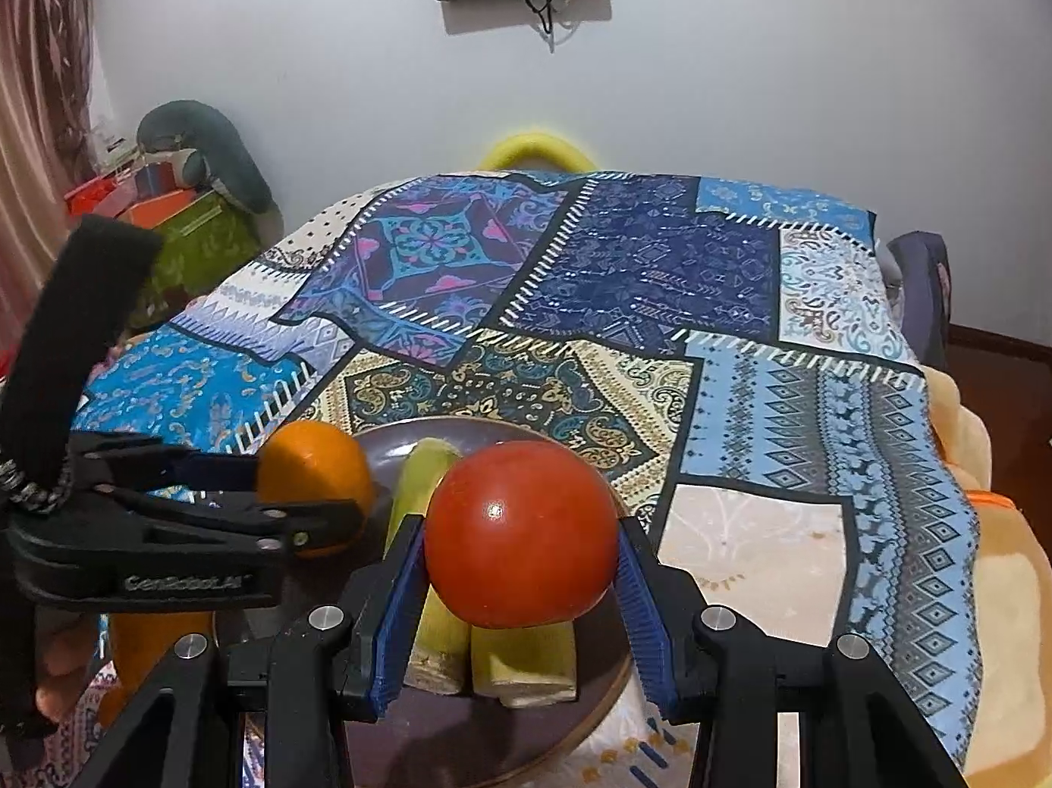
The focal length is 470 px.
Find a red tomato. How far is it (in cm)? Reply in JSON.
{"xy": [520, 523], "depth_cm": 9.5}
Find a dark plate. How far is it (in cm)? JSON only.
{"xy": [436, 746], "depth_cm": 13.5}
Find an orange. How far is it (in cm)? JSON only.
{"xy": [309, 458], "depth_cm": 18.5}
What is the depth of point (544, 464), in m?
0.10
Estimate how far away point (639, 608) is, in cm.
8.9
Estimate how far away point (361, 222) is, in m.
0.43
